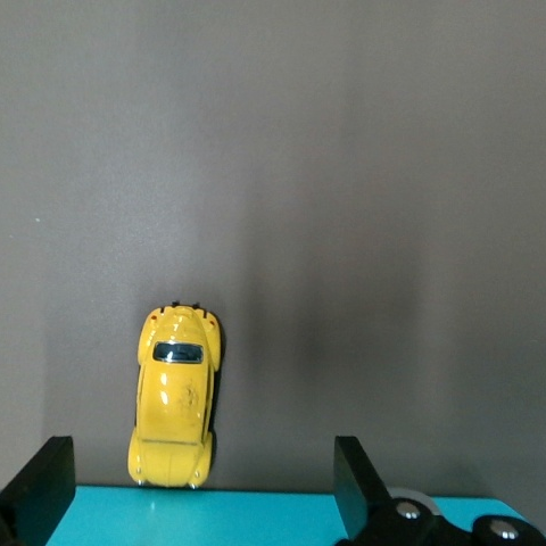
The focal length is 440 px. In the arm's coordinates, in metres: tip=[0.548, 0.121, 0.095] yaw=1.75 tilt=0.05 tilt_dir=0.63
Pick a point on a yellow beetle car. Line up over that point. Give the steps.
Yellow beetle car: pixel (173, 396)
Spot straight below the gripper: (211, 372)
Gap right in the image ≈ -0.020 m
Gap up in the image ≈ -0.010 m
Image right, in the arm's axes = (cos(yaw), sin(yaw)) = (cos(1.75), sin(1.75)) = (-0.178, 0.984)
Image up, in the arm's axes = (-sin(yaw), cos(yaw)) = (-0.984, -0.178)
Move = gap right · image right + gap up · image up = -0.020 · (-0.178, 0.984) + (-0.010) · (-0.984, -0.178) = (0.013, -0.018) m
Goal = tip + move = (0.548, 0.121) + (0.013, -0.018) = (0.561, 0.103) m
Length of the move = √(0.013² + (-0.018)²) = 0.022 m
Already lined up (within 0.02 m)? 0.022 ≥ 0.02, so no
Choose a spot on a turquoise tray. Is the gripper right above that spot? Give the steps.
Turquoise tray: pixel (207, 518)
Spot straight below the gripper: (211, 372)
Gap right in the image ≈ -0.003 m
Gap up in the image ≈ -0.078 m
Image right, in the arm's axes = (cos(yaw), sin(yaw)) = (cos(1.75), sin(1.75)) = (-0.178, 0.984)
Image up, in the arm's axes = (-sin(yaw), cos(yaw)) = (-0.984, -0.178)
Move = gap right · image right + gap up · image up = -0.003 · (-0.178, 0.984) + (-0.078) · (-0.984, -0.178) = (0.077, 0.011) m
Goal = tip + move = (0.548, 0.121) + (0.077, 0.011) = (0.625, 0.132) m
Length of the move = √(0.077² + 0.011²) = 0.078 m
Lined up (within 0.02 m)? 0.078 ≥ 0.02, so no
